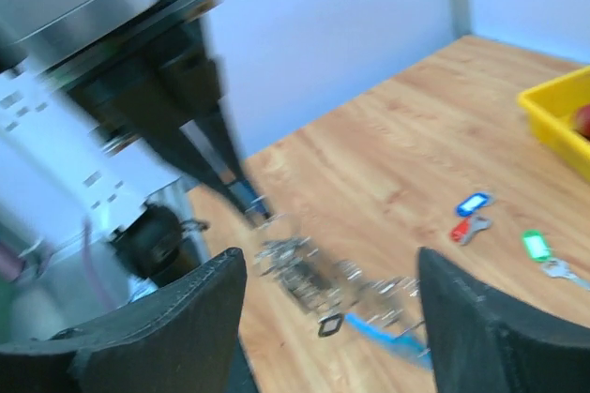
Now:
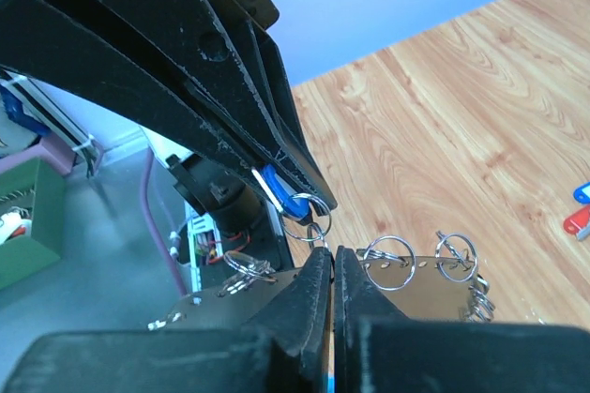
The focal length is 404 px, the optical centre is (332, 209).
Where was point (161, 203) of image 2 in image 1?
[107, 286]
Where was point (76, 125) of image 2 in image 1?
[27, 229]
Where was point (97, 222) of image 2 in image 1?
[43, 318]
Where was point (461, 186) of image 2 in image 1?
[367, 222]
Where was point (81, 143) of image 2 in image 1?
[30, 247]
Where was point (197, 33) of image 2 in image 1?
moved
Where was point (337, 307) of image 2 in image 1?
on the gripper
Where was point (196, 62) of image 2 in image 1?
moved
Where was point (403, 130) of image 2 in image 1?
[318, 188]
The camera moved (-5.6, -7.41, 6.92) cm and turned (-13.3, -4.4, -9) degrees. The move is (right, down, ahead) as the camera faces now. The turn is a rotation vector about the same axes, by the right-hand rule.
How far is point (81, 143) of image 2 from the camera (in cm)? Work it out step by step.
In image 1: (30, 247)
Lens distortion: small
With the camera's turn undone = (30, 247) rotated by (13.3, 4.4, 9) degrees = (76, 110)
Shift in y = 110 - 143 = -33 px
Pixels from centre = 110 - 209 = -99 px
Depth = (focal length × move down - pixels from centre × move ahead) / shift = (404 × (-7.41) - (-99) × 6.92) / (-33) = (-2993.64 - (-685.08)) / (-33) = -2308.56 / (-33) = 70.0 cm
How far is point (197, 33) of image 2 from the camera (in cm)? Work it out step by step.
In image 1: it moved, so can't triangulate
Depth ≈ 10.8 cm
